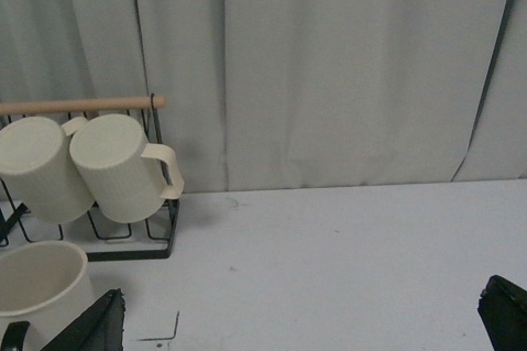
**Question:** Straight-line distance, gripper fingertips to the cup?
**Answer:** Around 38.7 cm to the cup.

